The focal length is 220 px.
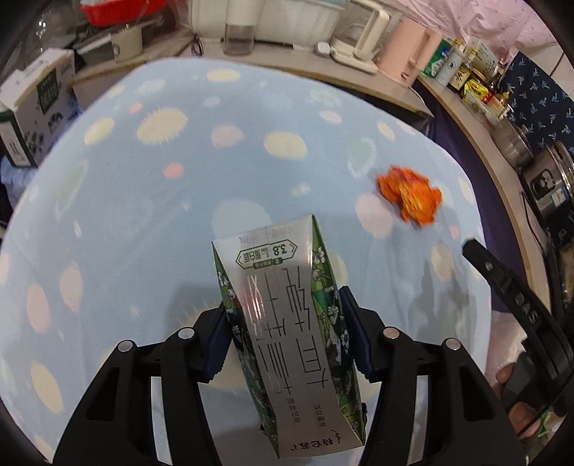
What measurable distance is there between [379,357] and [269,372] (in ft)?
0.15

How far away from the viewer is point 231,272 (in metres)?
0.09

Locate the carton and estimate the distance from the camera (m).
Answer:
(287, 323), 0.084 m

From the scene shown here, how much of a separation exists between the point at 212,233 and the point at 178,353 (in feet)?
0.37

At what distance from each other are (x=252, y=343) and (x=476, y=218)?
1.282 ft

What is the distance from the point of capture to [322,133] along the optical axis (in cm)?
24.0

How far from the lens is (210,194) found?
177 millimetres

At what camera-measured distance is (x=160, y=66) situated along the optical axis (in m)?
0.25

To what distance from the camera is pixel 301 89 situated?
278 mm

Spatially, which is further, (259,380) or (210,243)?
(210,243)

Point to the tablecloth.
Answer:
(144, 222)

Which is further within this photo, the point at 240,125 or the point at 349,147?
the point at 349,147

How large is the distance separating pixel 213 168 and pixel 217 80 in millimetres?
177

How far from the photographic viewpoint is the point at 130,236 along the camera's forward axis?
0.15 meters

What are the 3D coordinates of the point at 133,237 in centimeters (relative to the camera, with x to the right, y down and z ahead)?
(-12.4, 0.4, 14.6)

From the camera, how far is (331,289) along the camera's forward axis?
0.09 meters

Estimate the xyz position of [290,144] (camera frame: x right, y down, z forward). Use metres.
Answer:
(0.002, -0.094, 0.221)

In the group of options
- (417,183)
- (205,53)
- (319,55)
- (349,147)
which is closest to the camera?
(417,183)

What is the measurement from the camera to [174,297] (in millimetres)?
137
